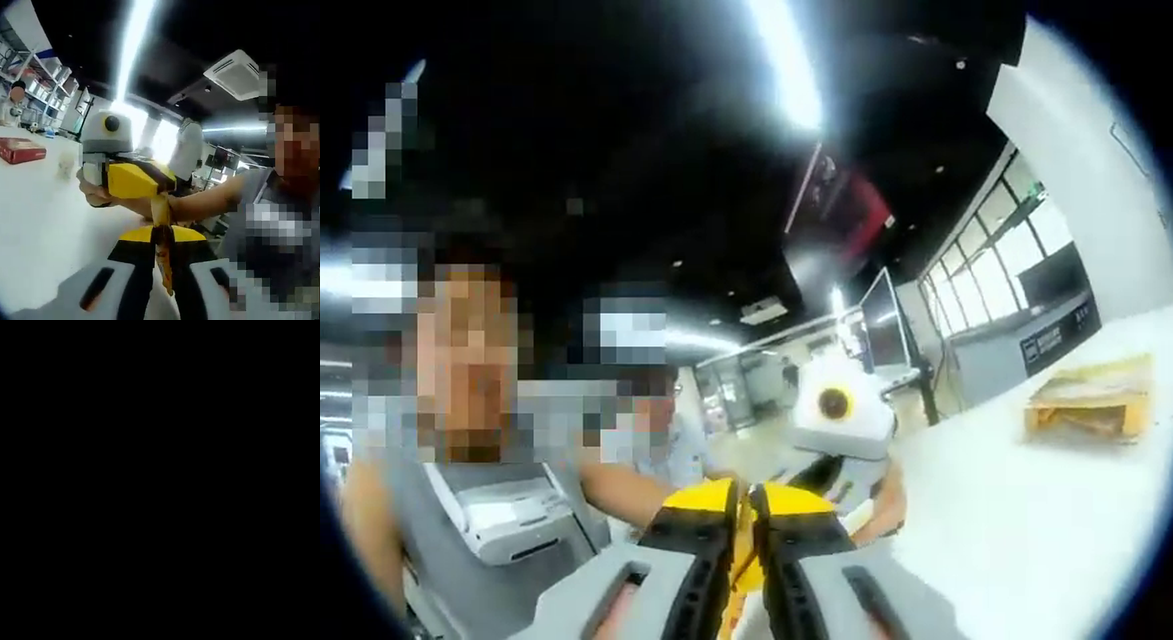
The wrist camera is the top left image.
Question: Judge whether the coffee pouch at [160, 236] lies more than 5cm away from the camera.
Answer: Yep

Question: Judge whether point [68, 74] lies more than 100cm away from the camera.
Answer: Yep

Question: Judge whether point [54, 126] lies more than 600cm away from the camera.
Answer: Nope

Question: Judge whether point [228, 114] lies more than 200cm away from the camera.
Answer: Yep

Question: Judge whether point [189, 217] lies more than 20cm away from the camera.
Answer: Yep

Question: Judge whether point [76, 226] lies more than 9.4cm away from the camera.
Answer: Yep

